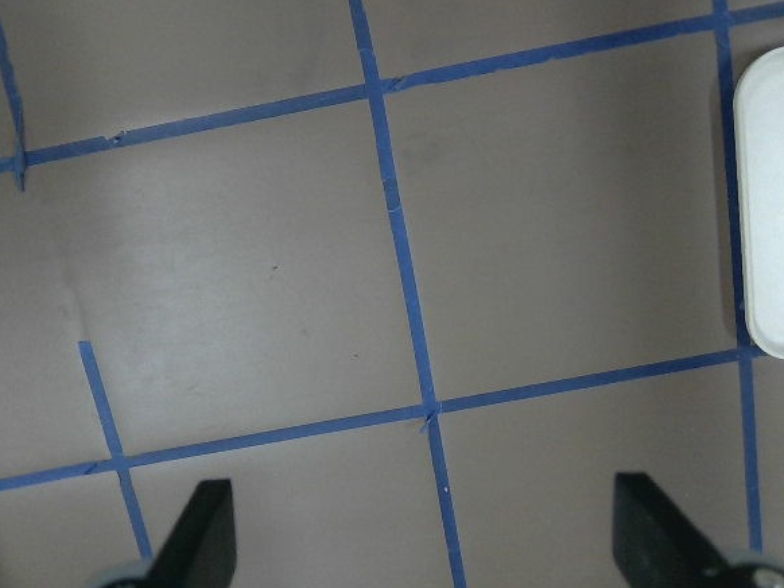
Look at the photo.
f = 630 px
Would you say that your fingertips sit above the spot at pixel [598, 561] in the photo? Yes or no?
Yes.
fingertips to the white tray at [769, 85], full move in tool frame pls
25.9 cm to the right, 15.0 cm up, 28.7 cm forward.
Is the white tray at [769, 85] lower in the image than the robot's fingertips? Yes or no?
No.
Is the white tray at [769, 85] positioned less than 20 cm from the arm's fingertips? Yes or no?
No.
